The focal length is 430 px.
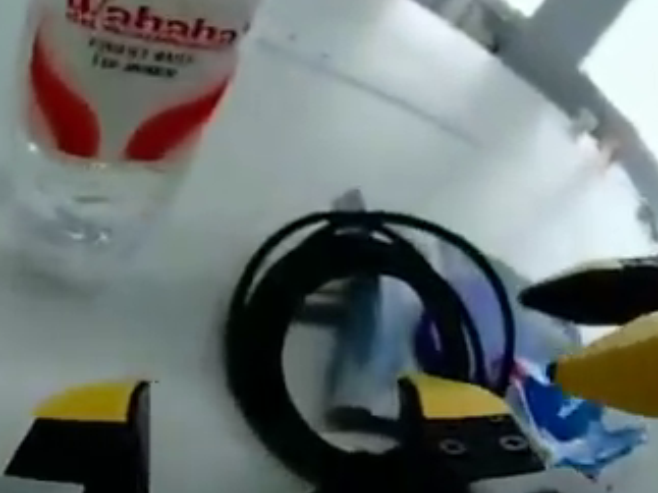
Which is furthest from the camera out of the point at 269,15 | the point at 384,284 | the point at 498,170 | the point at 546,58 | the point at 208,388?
the point at 546,58

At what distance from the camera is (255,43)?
315mm

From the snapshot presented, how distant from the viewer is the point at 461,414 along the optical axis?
94 millimetres

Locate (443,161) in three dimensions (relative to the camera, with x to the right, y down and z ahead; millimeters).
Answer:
(101, -72, 367)

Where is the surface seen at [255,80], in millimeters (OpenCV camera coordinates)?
(-49, -114, 279)

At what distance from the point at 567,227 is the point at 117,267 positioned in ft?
1.660

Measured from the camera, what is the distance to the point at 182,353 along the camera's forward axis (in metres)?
0.144

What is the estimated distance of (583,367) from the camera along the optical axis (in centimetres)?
9.3

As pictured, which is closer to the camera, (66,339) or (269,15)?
(66,339)

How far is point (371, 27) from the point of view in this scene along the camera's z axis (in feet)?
1.725

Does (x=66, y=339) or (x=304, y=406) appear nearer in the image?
(x=66, y=339)

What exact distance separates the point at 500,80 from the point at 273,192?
813mm

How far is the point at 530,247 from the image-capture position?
0.372 metres

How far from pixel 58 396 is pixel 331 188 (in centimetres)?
19.0

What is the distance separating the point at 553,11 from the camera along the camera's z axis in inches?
97.39

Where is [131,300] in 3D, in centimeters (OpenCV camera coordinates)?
(-7.0, 2.1, 14.3)

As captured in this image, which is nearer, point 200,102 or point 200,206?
point 200,102

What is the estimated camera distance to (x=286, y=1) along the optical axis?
16.69 inches

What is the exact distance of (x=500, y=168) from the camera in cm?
45.4

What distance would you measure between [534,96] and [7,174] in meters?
1.189

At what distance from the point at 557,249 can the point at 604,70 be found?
2.546 m

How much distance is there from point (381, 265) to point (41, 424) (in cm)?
13.3

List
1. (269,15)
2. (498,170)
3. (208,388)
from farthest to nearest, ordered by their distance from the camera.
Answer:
(498,170)
(269,15)
(208,388)
